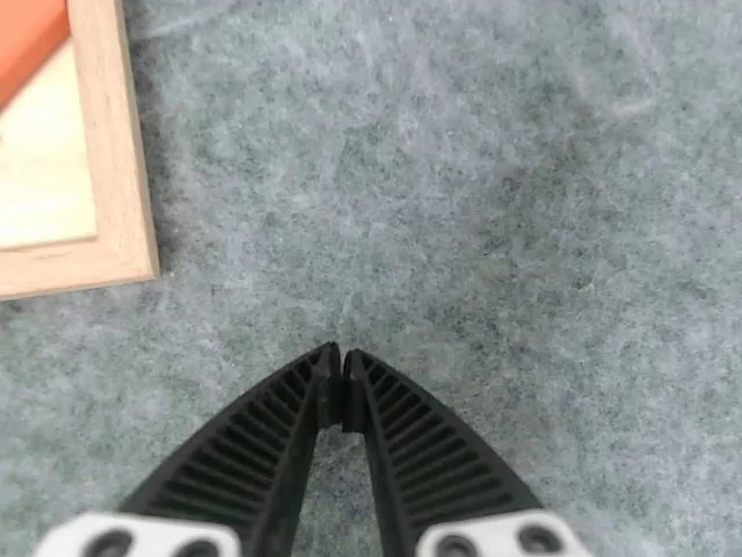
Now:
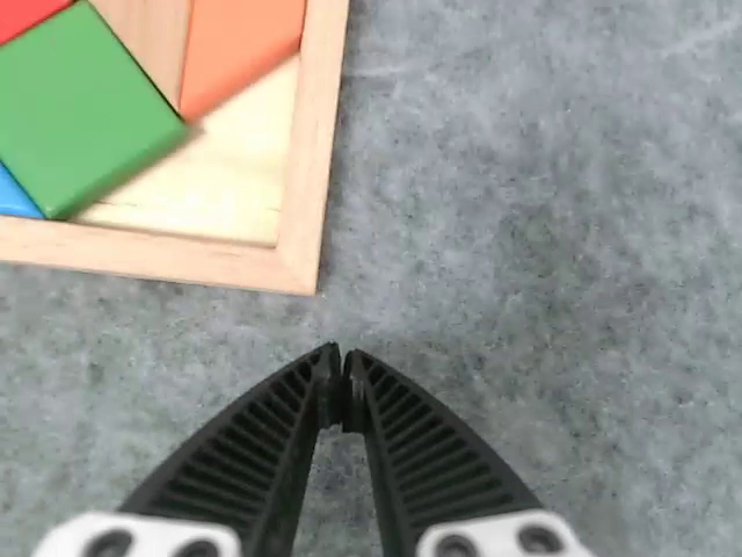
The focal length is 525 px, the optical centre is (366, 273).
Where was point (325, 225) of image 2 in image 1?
[153, 202]
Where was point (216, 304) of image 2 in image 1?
[63, 311]
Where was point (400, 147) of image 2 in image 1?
[217, 101]
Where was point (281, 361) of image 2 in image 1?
[147, 351]
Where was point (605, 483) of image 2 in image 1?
[517, 385]
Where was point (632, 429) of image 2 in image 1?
[532, 326]
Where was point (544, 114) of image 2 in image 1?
[363, 28]
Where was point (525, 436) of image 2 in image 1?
[423, 361]
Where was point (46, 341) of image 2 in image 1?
out of view
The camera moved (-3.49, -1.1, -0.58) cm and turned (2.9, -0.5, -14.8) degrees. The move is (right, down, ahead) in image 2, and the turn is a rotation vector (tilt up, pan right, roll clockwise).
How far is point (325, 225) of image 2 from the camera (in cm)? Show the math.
In image 1: (153, 202)
Lens distortion: small
Without the rotation = (153, 202) rotated by (-2.9, 0.5, 14.8) degrees = (181, 178)
Shift in x = 181 - 325 = -144 px
Pixels from centre = 181 - 366 = -185 px
Depth = (focal length × move right - pixels from centre × move ahead) / shift = (525 × (-3.49) - (-185) × (-0.58)) / (-144) = (-1832.25 - 107.3) / (-144) = -1939.55 / (-144) = 13.5 cm
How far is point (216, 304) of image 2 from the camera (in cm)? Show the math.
In image 1: (63, 311)
Lens distortion: small
Without the rotation = (63, 311) rotated by (-2.9, 0.5, 14.8) degrees = (66, 259)
Shift in x = 66 - 216 = -150 px
Pixels from centre = 66 - 366 = -300 px
Depth = (focal length × move right - pixels from centre × move ahead) / shift = (525 × (-3.49) - (-300) × (-0.58)) / (-150) = (-1832.25 - 174) / (-150) = -2006.25 / (-150) = 13.4 cm
